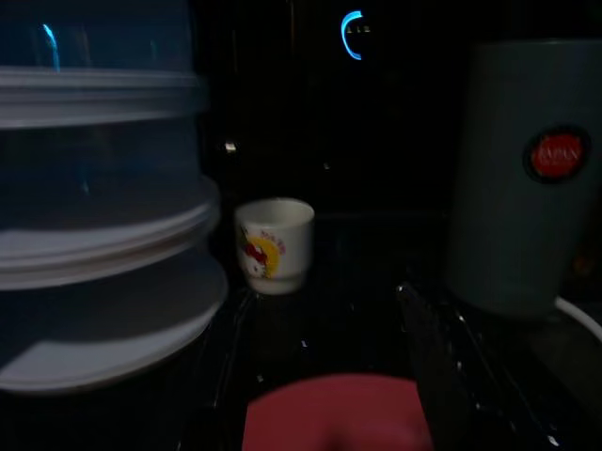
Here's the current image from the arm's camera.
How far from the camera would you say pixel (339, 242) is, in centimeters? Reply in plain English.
Pixel (339, 242) has a depth from the camera of 48.4 cm.
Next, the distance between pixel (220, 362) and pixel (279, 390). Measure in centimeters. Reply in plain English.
Measured in 3D, the distance from pixel (220, 362) to pixel (279, 390) is 19.2 cm.
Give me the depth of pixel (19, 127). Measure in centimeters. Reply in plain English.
The depth of pixel (19, 127) is 22.2 cm.
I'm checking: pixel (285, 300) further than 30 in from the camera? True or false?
false
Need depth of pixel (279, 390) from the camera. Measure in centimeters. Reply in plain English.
Pixel (279, 390) has a depth from the camera of 24.6 cm.
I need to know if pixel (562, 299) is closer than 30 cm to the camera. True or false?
false
